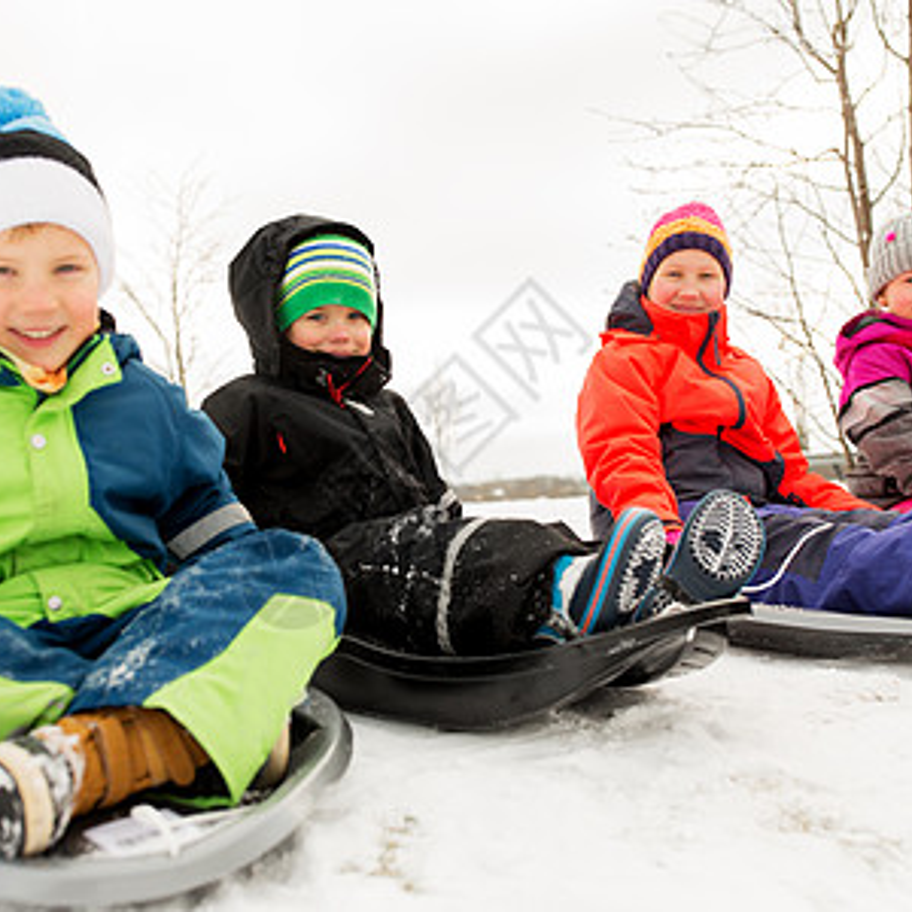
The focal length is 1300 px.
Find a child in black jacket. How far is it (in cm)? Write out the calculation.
Location: (399, 490)
Edges: (235, 308), (618, 624)
Size in pixels = √((618 - 235)² + (624 - 308)²) = 497 px
Physical size ≈ 78.7 cm
Distance from the camera = focal length · physical size / size in pixels = 1300 · 78.7 / 497 = 205.9 cm
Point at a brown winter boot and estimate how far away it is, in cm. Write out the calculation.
Location: (126, 752)
Edges: (38, 737), (202, 749)
Size in pixels = √((202 - 38)² + (749 - 737)²) = 164 px
Physical size ≈ 16.6 cm
Distance from the camera = focal length · physical size / size in pixels = 1300 · 16.6 / 164 = 131.6 cm
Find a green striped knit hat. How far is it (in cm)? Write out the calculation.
Location: (326, 278)
Edges: (281, 293), (372, 266)
Size in pixels = √((372 - 281)² + (293 - 266)²) = 95 px
Physical size ≈ 16.0 cm
Distance from the camera = focal length · physical size / size in pixels = 1300 · 16.0 / 95 = 218.9 cm
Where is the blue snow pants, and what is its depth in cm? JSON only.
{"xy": [80, 664], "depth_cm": 142.7}
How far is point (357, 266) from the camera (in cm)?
220.2
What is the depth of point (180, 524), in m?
1.76
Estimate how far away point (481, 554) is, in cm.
174.6
